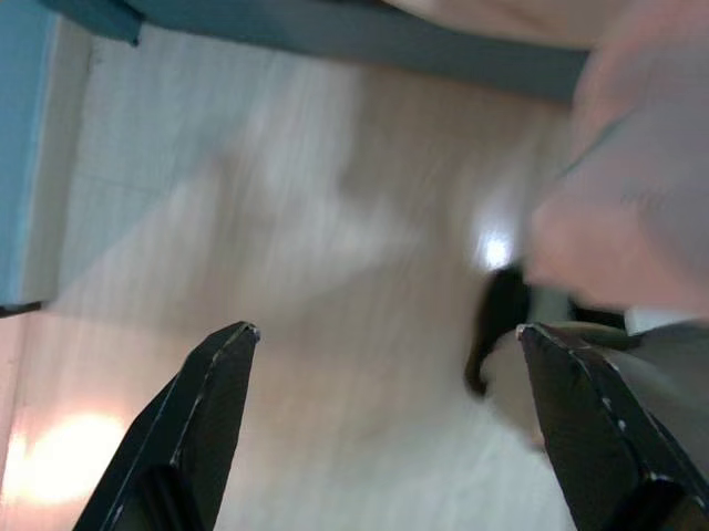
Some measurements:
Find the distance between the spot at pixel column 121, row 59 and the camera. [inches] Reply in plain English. Looking through the camera, the spot at pixel column 121, row 59 is about 26.6 inches away.
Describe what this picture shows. Two dark gripper fingers point over a pale, shiny floor, with blue surfaces along the edges and a blurry, pinkish shape beside a dark shoe on the right.
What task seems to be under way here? Unclear; perhaps moving the gripper around
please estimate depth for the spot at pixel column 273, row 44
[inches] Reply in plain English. The range from the camera to the spot at pixel column 273, row 44 is 23.9 inches.
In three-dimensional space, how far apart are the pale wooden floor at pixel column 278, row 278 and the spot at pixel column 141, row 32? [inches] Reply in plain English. The real-world distance between the pale wooden floor at pixel column 278, row 278 and the spot at pixel column 141, row 32 is approximately 16.3 inches.
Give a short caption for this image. Gripper above a pale, shiny floor
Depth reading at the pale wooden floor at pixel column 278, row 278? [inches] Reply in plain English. The camera depth at the pale wooden floor at pixel column 278, row 278 is 25.9 inches.
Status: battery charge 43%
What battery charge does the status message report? The battery charge is 43%.
